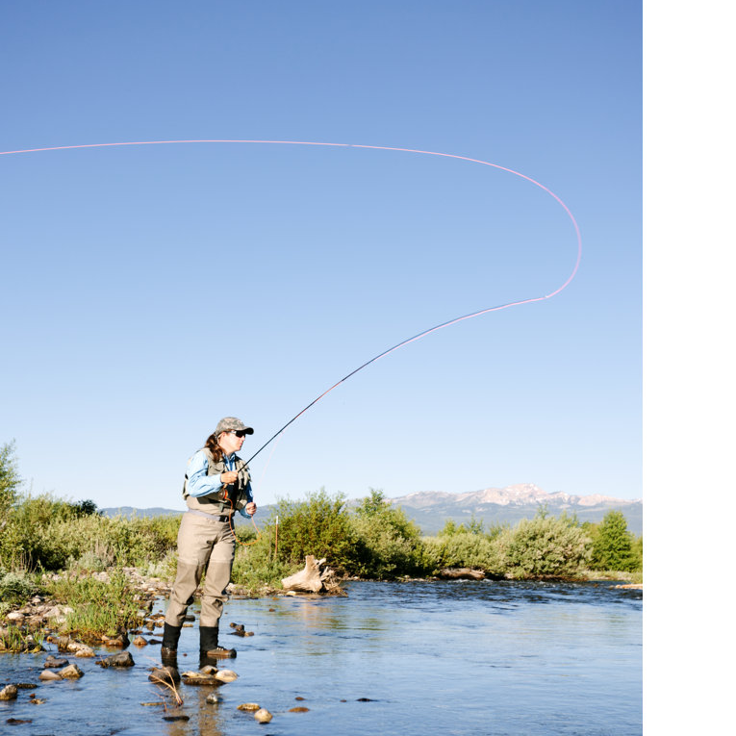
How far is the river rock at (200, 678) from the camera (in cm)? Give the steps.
Edges: (181, 677), (223, 681)
Real span ≈ 30.4 cm
Apparent span = √((223 - 181)² + (681 - 677)²) = 42 px
Focal length ≈ 840 px
Depth = focal length × real span / apparent span = 840 × 30.4 / 42 = 608.0 cm
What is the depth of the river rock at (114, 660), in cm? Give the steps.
Edges: (97, 661), (133, 660)
Real span ≈ 27.9 cm
Apparent span = √((133 - 97)² + (661 - 660)²) = 36 px
Depth = focal length × real span / apparent span = 840 × 27.9 / 36 = 651.0 cm
